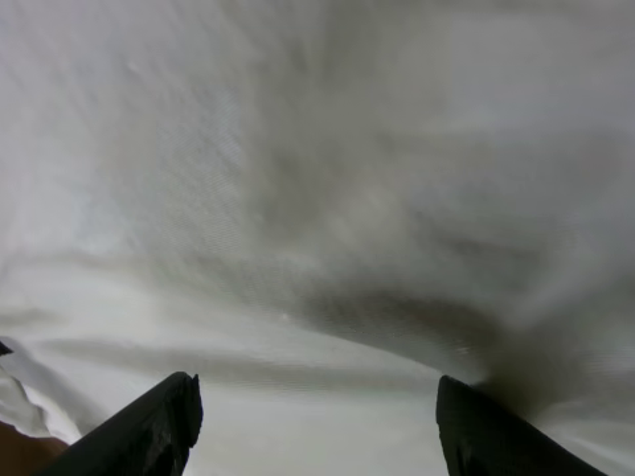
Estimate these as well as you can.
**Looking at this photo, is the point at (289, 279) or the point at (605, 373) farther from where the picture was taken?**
point at (289, 279)

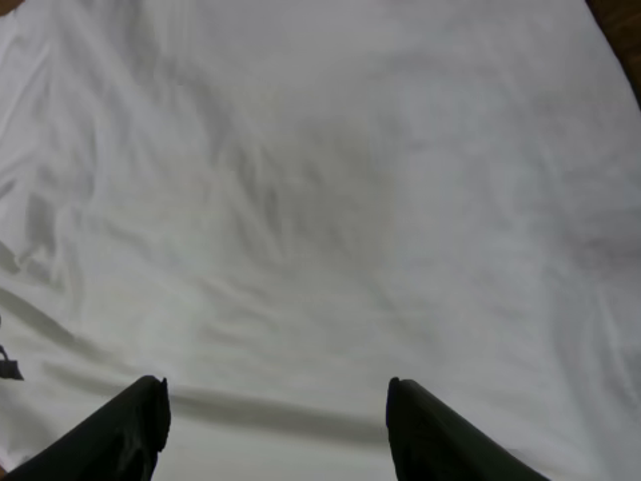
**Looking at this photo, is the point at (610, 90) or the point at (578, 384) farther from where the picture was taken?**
point at (578, 384)

